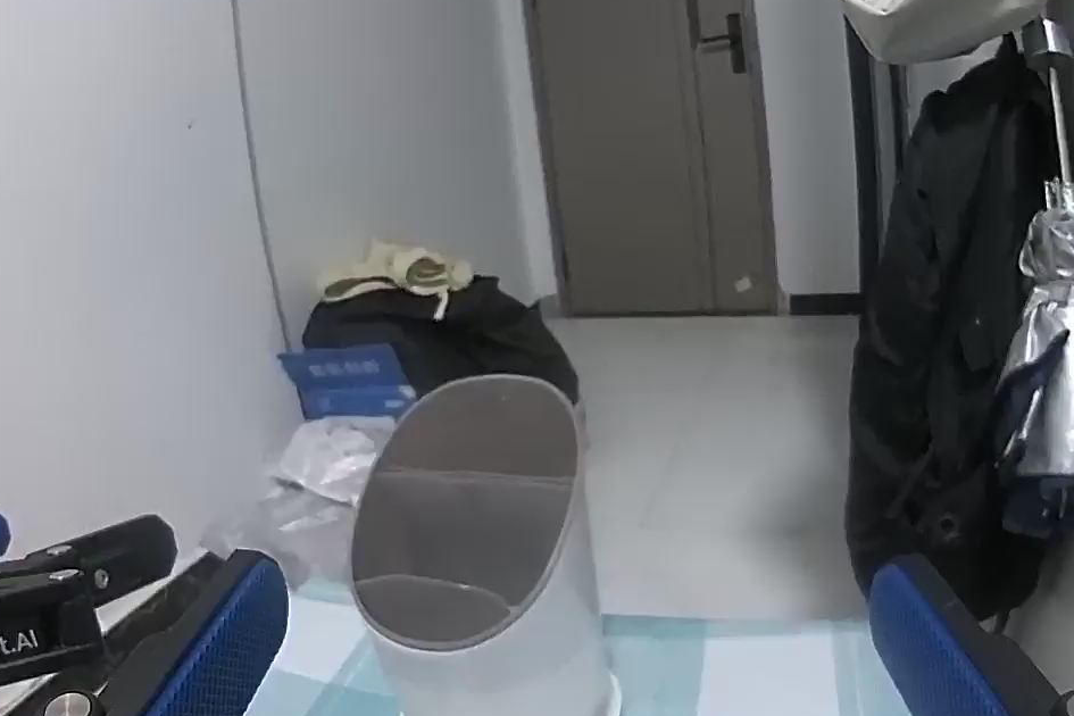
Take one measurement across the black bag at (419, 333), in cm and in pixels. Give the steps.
True size ~ 53.6 cm
Edge pixels: (306, 329), (557, 340)
Size in pixels = sqrt((557 - 306)**2 + (340 - 329)**2) = 251 px
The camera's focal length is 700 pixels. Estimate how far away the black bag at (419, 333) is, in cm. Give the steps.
Depth = focal length * true size / size in pixels = 700 * 53.6 / 251 = 149.5 cm
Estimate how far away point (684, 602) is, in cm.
105.0
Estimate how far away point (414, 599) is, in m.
0.28
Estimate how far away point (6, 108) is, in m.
0.74
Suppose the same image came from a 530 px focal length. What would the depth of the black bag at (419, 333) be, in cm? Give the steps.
Depth = focal length * true size / size in pixels = 530 * 53.6 / 251 = 113.2 cm
